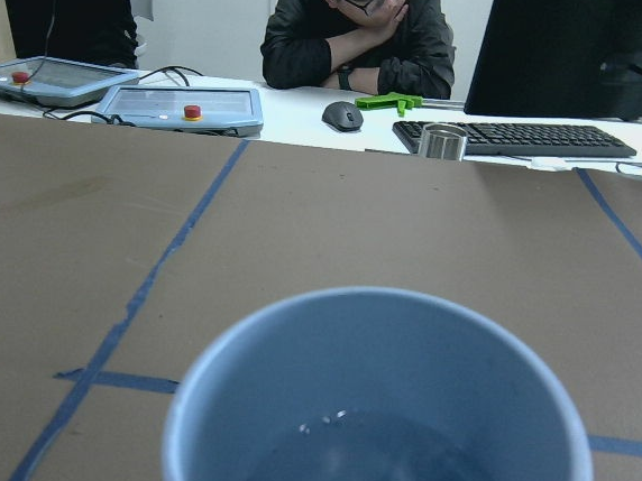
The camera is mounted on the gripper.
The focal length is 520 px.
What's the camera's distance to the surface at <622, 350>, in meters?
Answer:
Somewhere near 0.348 m.
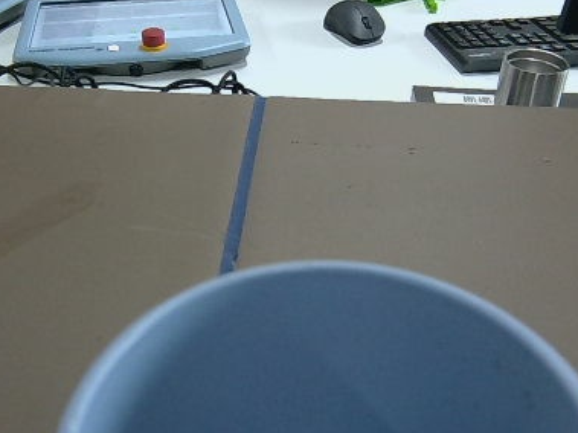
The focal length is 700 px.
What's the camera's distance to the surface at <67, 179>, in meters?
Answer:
Somewhere near 0.500 m.
